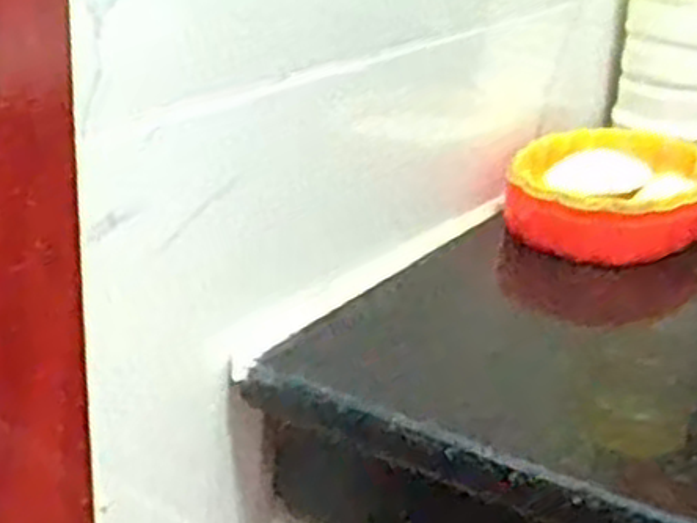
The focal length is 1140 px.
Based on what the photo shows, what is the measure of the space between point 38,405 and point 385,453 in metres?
0.119

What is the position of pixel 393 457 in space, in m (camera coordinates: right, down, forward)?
(0.015, 0.064, 0.372)

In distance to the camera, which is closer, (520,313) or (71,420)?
(71,420)

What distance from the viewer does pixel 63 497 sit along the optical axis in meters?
0.326

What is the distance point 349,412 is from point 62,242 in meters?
0.118

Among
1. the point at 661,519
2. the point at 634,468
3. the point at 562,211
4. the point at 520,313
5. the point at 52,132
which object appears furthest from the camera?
the point at 634,468

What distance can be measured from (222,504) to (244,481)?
1.2cm

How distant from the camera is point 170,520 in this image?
0.449 metres

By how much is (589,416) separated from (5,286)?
468 millimetres

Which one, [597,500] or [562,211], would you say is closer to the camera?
[597,500]

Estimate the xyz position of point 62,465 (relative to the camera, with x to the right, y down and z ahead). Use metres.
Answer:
(-0.079, 0.057, 0.320)

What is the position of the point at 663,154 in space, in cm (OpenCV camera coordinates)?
(16.2, -5.5, 57.6)

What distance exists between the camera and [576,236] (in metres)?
0.488

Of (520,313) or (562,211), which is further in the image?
(520,313)

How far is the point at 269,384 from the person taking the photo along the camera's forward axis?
0.385 metres

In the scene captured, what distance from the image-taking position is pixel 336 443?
0.390 m

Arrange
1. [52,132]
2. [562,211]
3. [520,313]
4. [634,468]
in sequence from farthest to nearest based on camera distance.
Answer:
1. [634,468]
2. [520,313]
3. [562,211]
4. [52,132]

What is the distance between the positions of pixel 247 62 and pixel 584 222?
1.301 feet

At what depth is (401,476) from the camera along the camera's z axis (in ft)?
1.238

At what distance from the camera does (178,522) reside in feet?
1.472

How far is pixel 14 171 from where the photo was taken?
27.9cm

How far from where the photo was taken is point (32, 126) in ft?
0.917

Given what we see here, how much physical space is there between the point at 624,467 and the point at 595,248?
0.837ft
